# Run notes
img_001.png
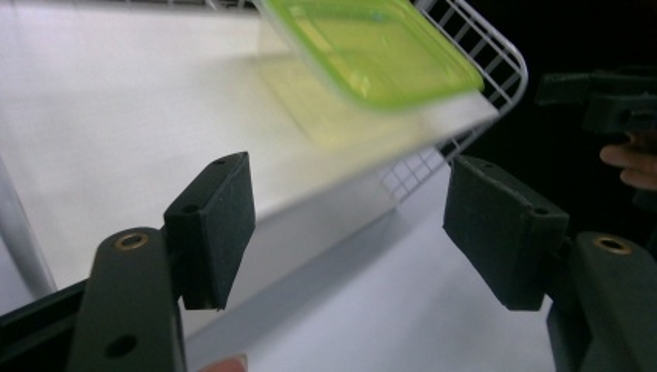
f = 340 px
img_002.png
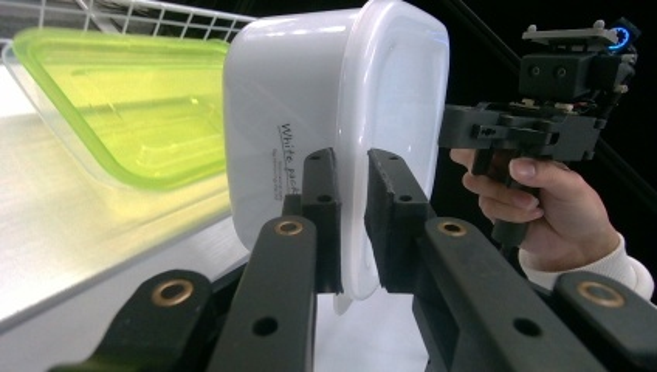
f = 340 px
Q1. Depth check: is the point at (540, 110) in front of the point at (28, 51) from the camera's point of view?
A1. nope

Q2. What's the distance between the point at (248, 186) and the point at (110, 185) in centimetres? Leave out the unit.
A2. 8.7

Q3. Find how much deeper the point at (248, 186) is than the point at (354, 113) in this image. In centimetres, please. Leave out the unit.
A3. 5.7

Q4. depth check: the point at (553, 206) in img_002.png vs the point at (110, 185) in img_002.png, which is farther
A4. point at (553, 206) in img_002.png

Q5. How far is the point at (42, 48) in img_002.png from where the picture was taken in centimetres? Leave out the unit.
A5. 17.6

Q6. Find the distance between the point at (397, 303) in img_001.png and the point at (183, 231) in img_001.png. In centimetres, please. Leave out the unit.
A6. 38.4

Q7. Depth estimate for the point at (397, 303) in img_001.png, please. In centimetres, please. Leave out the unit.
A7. 41.3

